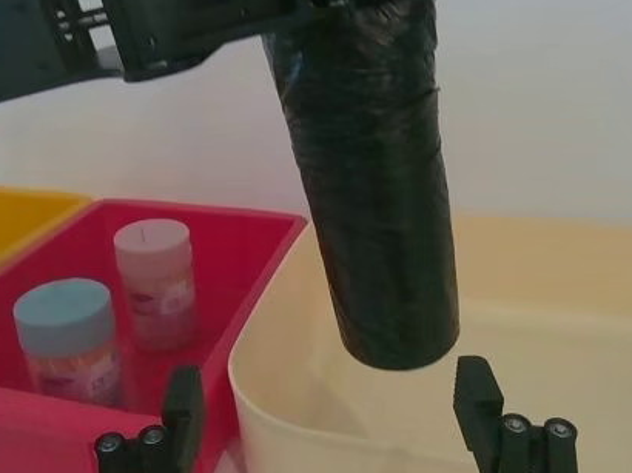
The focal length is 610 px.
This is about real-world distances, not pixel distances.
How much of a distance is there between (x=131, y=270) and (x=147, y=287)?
15 millimetres

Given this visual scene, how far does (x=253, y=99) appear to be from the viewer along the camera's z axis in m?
0.51

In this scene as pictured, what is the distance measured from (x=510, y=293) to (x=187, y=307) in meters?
0.24

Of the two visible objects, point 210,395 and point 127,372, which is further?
point 127,372

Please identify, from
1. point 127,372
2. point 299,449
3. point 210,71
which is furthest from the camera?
point 210,71

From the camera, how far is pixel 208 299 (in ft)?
1.55

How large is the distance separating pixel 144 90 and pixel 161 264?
212mm

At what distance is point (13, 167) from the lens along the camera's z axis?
0.59 m

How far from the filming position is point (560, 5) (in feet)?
1.46

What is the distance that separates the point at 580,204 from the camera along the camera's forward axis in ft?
1.63

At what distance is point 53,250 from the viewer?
16.74 inches

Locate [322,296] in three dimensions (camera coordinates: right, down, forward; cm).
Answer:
(0.5, 4.6, 46.2)

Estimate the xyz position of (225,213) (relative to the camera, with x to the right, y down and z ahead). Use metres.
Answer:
(-0.069, -0.018, 0.467)

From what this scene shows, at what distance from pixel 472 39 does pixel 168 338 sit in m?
0.31

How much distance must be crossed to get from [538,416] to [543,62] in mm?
260

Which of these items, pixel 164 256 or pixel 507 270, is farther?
pixel 507 270

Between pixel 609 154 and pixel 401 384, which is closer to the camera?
pixel 401 384

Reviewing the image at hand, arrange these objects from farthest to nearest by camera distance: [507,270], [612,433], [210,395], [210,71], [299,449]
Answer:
[210,71] > [507,270] > [612,433] > [210,395] > [299,449]

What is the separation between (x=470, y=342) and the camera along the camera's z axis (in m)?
0.44

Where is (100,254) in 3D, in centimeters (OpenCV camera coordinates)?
(-17.2, 1.5, 48.2)

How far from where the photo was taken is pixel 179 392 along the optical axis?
156 mm

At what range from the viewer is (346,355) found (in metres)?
0.42

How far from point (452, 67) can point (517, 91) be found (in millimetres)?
53
